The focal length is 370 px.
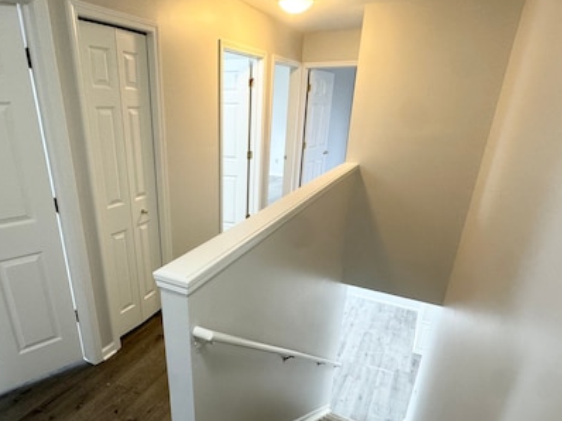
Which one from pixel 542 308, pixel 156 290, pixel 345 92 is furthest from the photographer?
pixel 345 92

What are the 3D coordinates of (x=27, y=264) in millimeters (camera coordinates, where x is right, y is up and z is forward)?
(-1313, -279, 1700)

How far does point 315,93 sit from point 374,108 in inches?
65.8

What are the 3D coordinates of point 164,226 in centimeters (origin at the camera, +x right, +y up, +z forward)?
(-84, -12, 250)

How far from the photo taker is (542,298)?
1158mm

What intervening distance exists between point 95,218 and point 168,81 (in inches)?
40.6

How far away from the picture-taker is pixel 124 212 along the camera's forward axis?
86.5 inches

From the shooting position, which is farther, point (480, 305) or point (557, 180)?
point (480, 305)

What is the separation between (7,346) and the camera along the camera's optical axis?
5.49 feet

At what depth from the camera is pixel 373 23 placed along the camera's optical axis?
3.16 meters

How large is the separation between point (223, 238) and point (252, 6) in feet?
8.39

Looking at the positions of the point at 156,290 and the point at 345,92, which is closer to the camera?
the point at 156,290

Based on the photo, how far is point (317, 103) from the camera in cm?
491

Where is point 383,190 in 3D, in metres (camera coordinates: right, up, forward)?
(0.84, 0.15, 3.34)

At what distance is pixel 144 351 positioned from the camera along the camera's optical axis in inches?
86.3

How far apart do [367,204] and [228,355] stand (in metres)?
2.31

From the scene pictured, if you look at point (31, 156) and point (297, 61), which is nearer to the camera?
point (31, 156)

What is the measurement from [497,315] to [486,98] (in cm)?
191

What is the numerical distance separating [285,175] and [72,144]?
3152 mm

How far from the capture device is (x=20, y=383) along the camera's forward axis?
174 centimetres

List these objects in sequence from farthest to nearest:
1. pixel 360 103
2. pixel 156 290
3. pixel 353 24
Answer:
pixel 353 24 → pixel 360 103 → pixel 156 290

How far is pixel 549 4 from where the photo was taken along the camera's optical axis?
201cm

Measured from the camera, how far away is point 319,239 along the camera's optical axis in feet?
8.42
